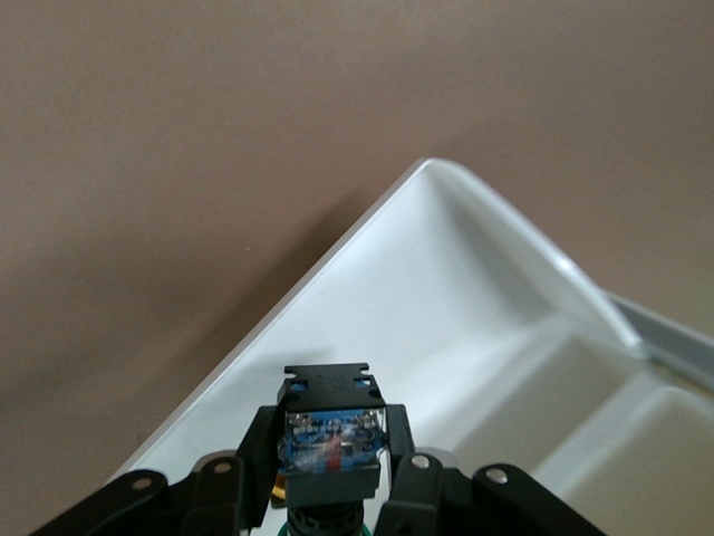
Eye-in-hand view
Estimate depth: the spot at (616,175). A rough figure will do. 0.31 m
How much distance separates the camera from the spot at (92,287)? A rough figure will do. 0.25 m
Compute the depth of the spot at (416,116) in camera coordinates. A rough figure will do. 0.26 m
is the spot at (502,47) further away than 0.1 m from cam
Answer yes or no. Yes
